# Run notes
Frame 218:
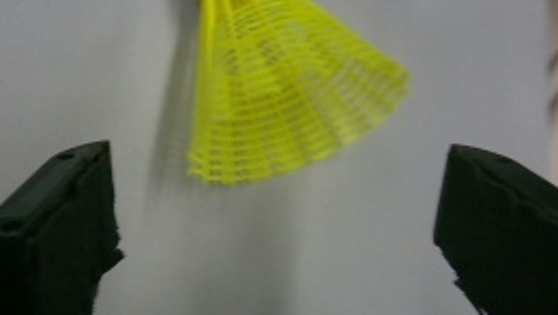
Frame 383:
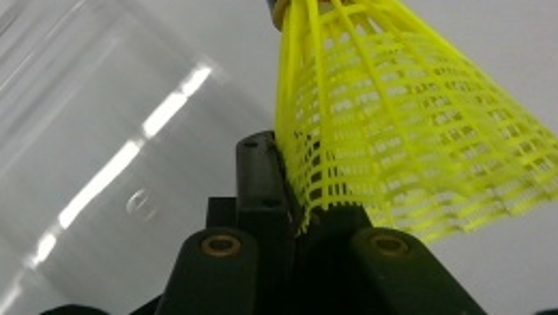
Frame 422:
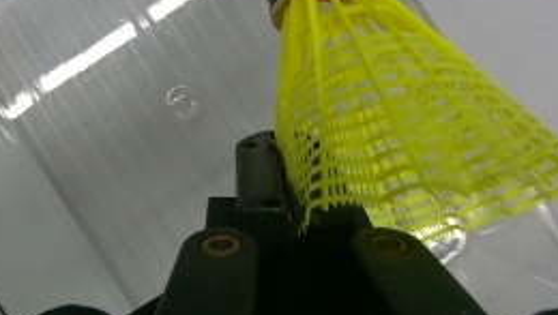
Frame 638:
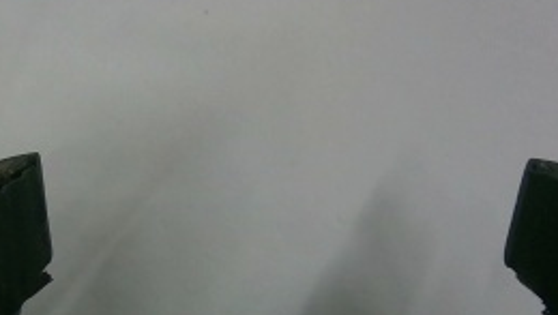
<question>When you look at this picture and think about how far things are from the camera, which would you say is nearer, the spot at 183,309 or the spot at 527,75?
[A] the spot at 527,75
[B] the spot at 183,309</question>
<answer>[B]</answer>
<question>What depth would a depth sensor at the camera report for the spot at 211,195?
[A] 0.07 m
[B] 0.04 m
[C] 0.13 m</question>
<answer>[C]</answer>
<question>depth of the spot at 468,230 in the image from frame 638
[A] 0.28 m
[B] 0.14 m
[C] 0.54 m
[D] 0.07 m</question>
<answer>[B]</answer>
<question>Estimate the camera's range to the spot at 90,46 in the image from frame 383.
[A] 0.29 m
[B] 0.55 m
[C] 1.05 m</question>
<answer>[A]</answer>
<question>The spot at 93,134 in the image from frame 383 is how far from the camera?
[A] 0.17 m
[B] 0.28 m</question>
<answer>[B]</answer>
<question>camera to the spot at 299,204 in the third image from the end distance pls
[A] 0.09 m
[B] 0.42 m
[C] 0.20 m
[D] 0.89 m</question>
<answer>[A]</answer>
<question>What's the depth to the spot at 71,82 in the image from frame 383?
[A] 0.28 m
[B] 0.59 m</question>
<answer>[A]</answer>
